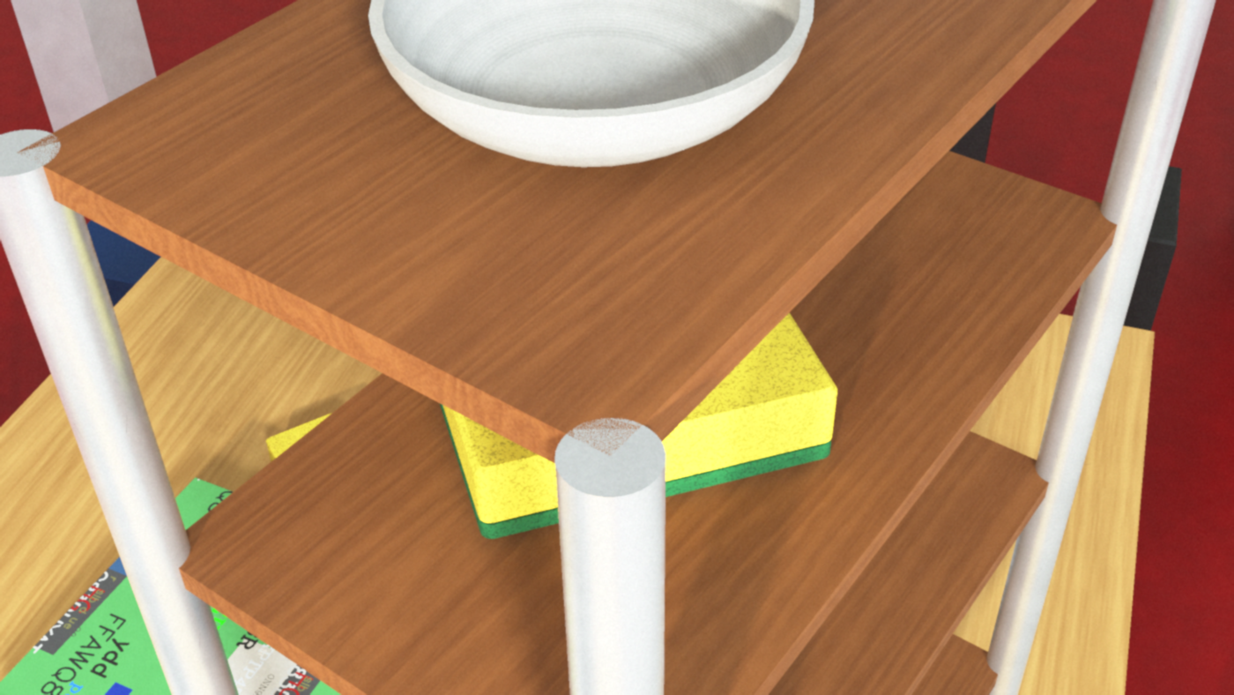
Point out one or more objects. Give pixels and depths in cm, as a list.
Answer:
- bowl [590, 70]: 34.0 cm

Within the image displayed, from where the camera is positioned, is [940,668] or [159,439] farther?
[159,439]

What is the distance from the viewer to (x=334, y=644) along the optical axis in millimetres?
391

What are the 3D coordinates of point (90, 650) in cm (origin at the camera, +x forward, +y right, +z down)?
(84.0, -31.2, 17.9)

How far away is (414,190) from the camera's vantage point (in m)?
0.311

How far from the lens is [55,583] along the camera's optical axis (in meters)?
0.960

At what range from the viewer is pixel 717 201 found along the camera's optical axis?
0.306 metres

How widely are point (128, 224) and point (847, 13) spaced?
7.33 inches

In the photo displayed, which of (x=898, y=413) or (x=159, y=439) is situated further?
(x=159, y=439)

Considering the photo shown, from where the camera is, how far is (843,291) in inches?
19.79

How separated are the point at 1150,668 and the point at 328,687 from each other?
1.543 metres

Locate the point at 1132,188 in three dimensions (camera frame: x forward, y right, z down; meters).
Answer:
(0.518, 0.188, -0.058)

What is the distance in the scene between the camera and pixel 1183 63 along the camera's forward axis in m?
0.483

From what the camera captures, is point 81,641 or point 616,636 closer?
point 616,636

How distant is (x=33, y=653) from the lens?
0.839 metres

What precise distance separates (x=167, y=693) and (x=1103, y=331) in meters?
0.557

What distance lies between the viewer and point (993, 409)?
107.2 cm

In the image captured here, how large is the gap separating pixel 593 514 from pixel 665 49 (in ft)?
0.477
